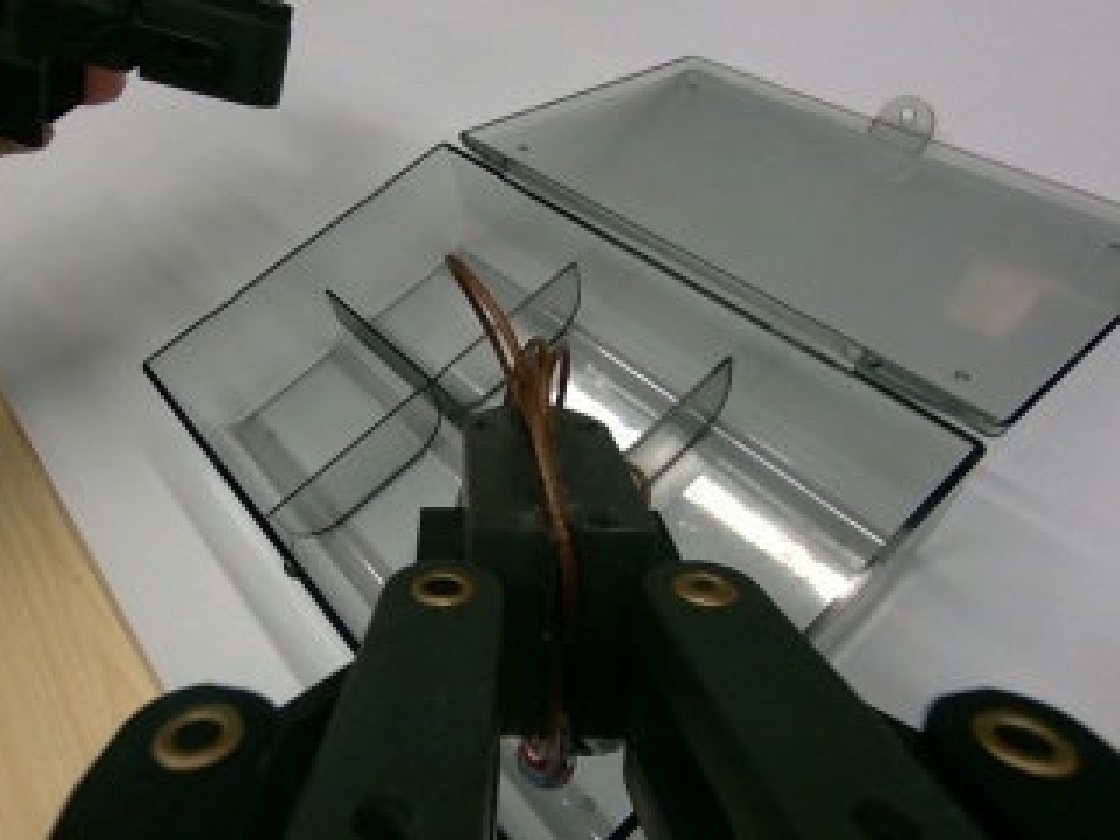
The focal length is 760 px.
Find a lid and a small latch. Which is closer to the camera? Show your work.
Lid: at (936, 267), depth ≈ 23.1 cm
Small latch: at (901, 131), depth ≈ 26.6 cm
Comparison: 23.1 < 26.6
Closer: lid
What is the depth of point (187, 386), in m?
0.24
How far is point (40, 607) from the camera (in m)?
0.27
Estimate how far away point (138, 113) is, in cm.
41.3
